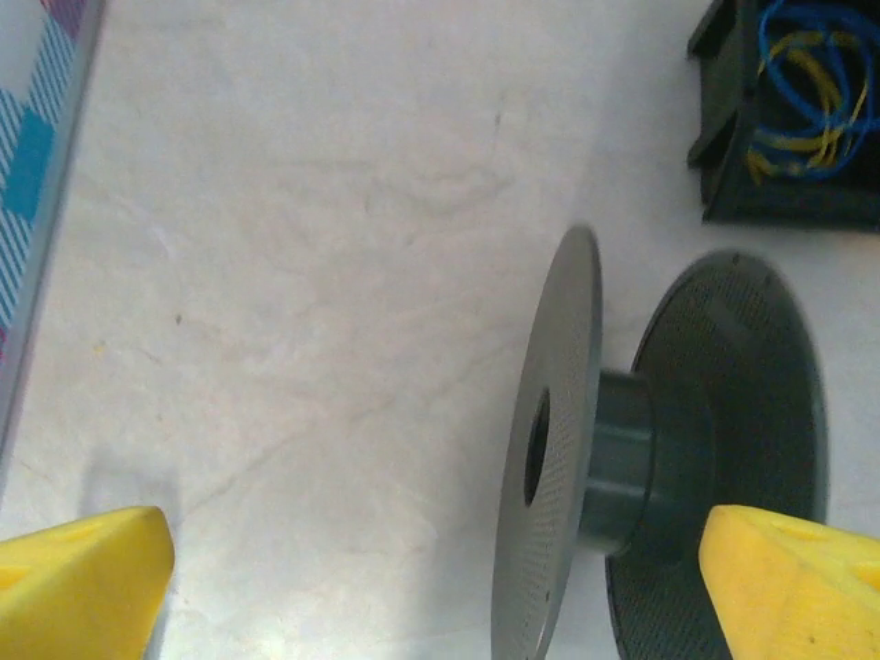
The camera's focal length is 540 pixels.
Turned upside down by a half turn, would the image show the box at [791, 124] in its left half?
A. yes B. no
A. yes
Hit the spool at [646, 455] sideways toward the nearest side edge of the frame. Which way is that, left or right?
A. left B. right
B. right
